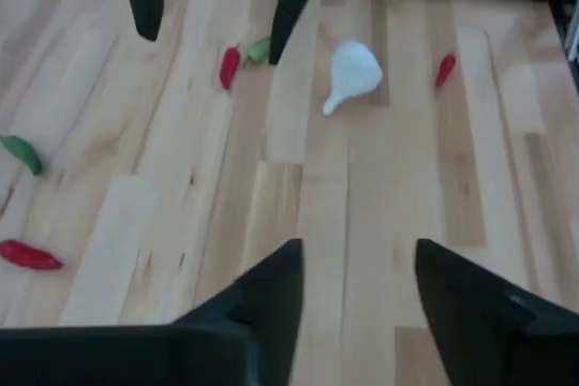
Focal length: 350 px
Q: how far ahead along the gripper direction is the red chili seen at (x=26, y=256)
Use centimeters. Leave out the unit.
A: 14.3
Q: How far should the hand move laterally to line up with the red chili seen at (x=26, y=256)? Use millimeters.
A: 251 to the left
